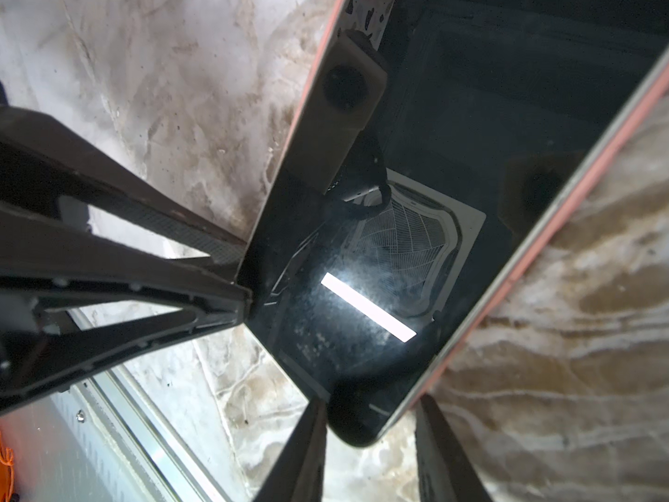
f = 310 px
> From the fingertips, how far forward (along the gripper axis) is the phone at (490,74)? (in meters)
0.019 m in the pointing direction.
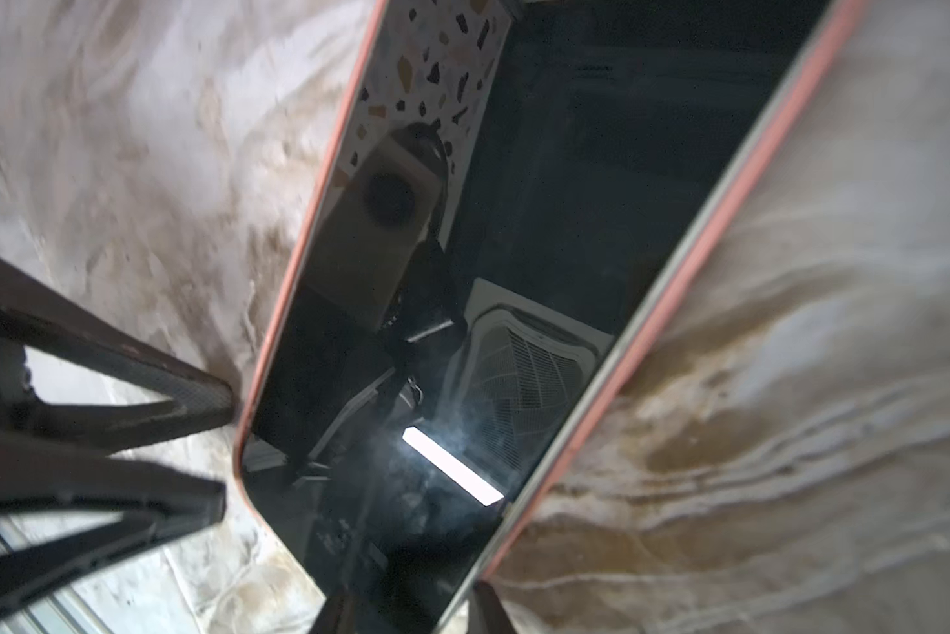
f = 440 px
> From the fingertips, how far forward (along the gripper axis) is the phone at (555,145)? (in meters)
0.025 m in the pointing direction.
